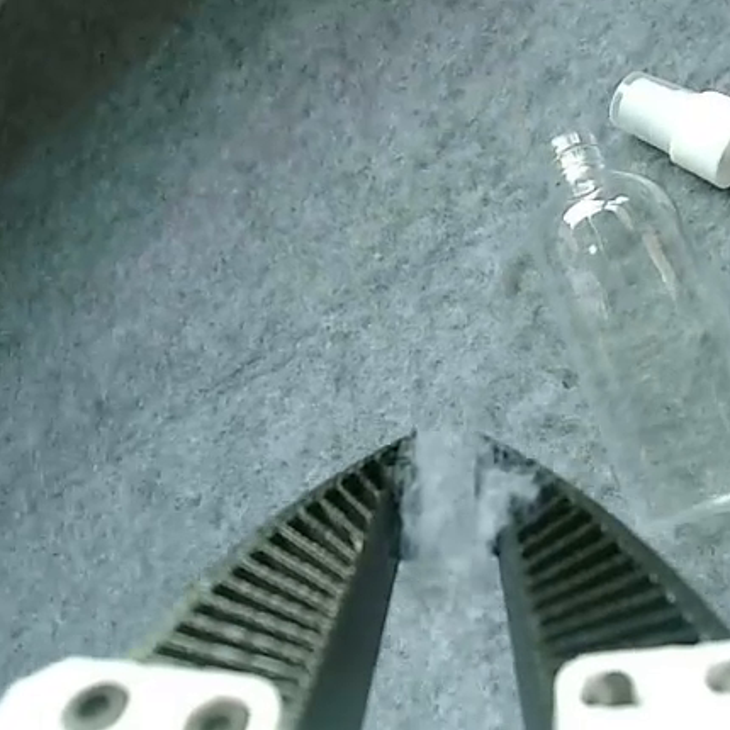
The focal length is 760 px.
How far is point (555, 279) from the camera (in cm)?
23.0
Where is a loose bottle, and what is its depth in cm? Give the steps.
Location: (656, 353)
Endpoints: (584, 136), (722, 512)
Size in the image = √((722 - 584)² + (512 - 136)²) = 401 px
Actual size ≈ 11.6 cm
Distance from the camera = focal length × actual size / size in the image = 760 × 11.6 / 401 = 22.0 cm
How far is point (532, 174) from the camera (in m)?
0.240
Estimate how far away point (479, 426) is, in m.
0.234
